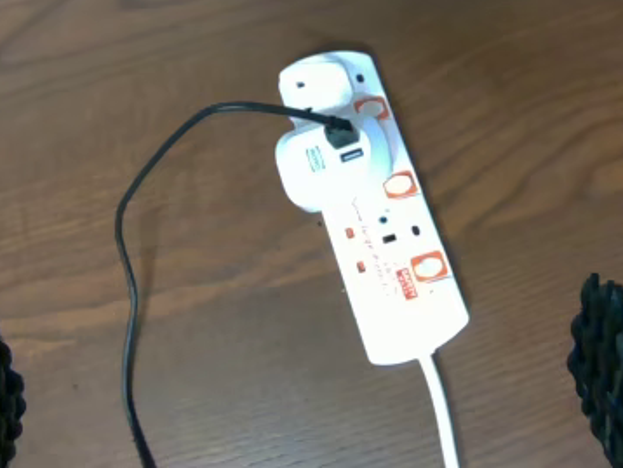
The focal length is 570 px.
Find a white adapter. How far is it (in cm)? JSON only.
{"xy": [347, 171], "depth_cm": 33.6}
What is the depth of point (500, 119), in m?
0.386
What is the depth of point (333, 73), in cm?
38.2
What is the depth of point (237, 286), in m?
0.390
